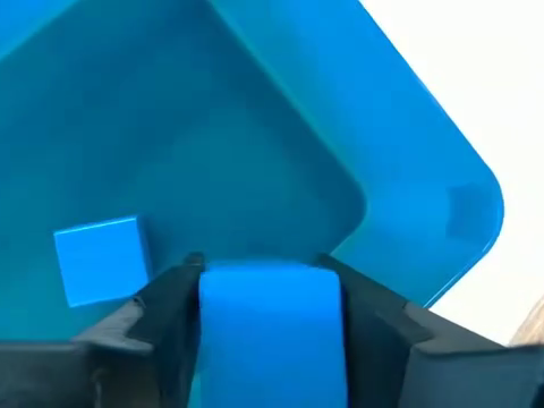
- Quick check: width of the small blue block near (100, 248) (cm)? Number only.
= 3.0
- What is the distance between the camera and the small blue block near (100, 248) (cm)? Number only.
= 13.6
